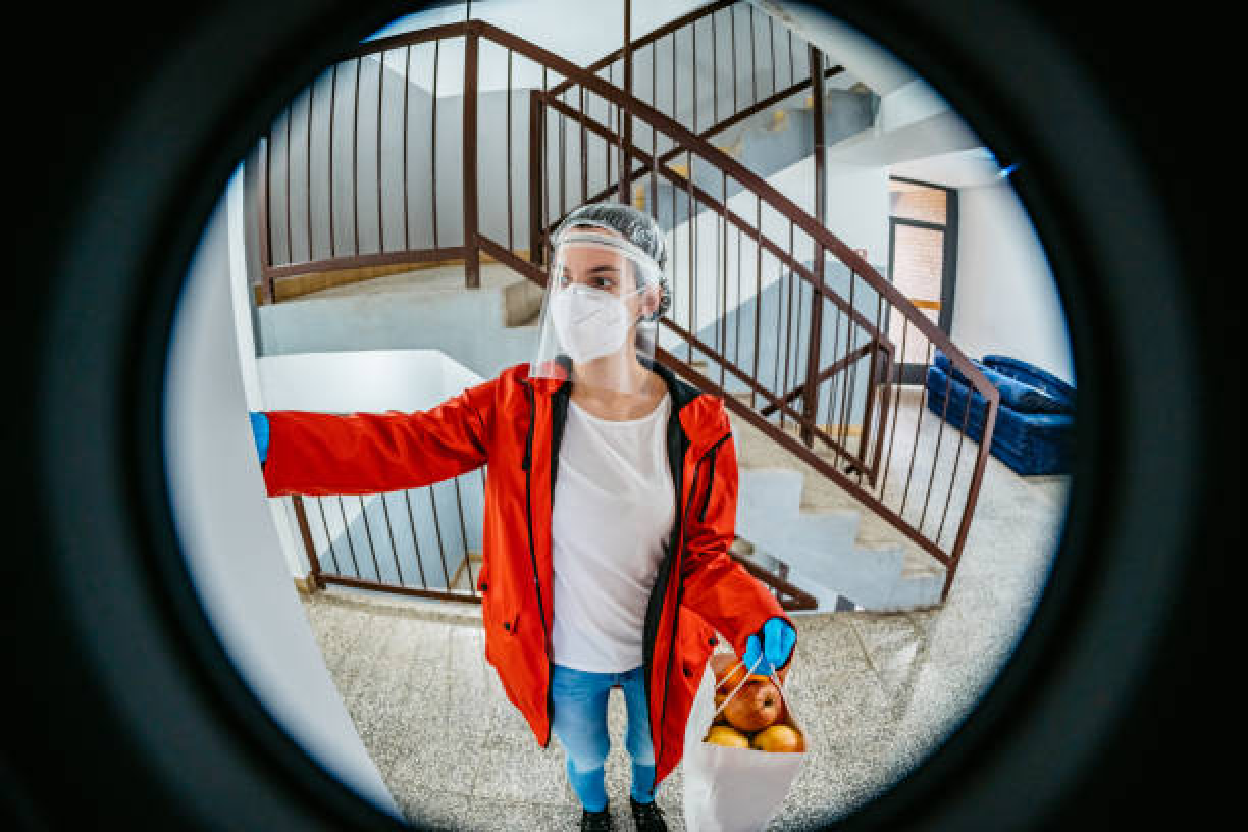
Input: Width of the hair net please. (in millimeters)
Output: 185 mm
Input: How wide does the white face mask measure, in millimeters?
Output: 125 mm
Input: Please work out how wide the transparent face shield is. (in millimeters)
Output: 233 mm
Input: How much is the distance from the hair net at (629,231) to the transparent face shield at (598,313), in millimeters?
Output: 146 mm
